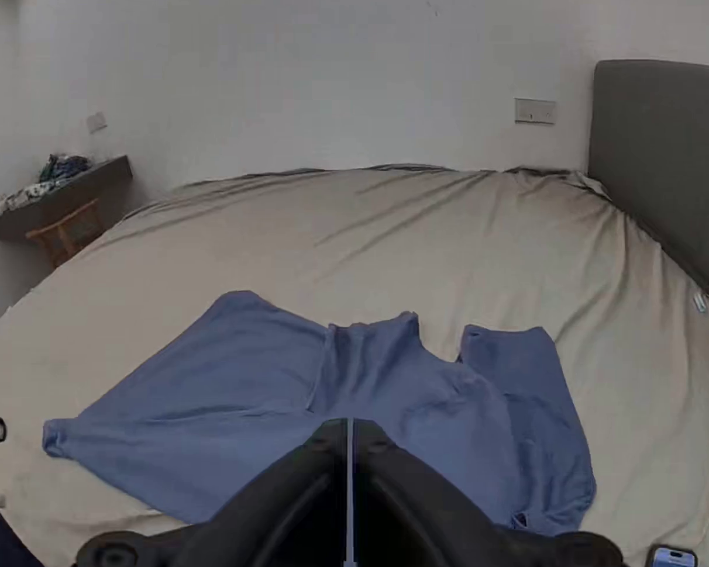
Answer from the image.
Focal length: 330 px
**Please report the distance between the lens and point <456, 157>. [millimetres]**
1255 millimetres

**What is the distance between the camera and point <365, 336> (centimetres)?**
49.2 centimetres

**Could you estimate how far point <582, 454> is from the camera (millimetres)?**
298 millimetres

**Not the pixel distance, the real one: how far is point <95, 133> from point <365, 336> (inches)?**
79.4 inches

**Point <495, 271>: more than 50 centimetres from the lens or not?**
yes

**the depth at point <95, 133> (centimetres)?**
141.4 centimetres

